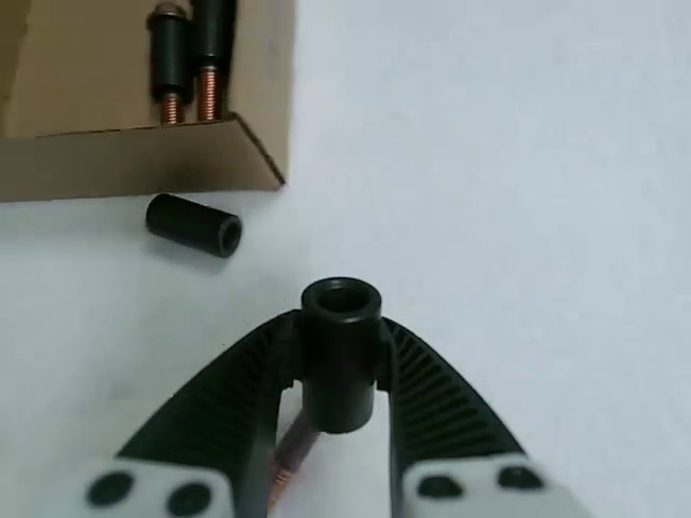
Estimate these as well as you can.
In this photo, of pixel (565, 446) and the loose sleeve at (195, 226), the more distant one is the loose sleeve at (195, 226).
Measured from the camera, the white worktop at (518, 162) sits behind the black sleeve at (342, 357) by 66mm.
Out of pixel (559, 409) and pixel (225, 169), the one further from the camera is pixel (225, 169).
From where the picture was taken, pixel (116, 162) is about 193mm away.
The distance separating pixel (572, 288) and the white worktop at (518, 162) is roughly 52mm.
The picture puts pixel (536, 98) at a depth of 195mm.
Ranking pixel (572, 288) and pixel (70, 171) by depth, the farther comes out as pixel (70, 171).
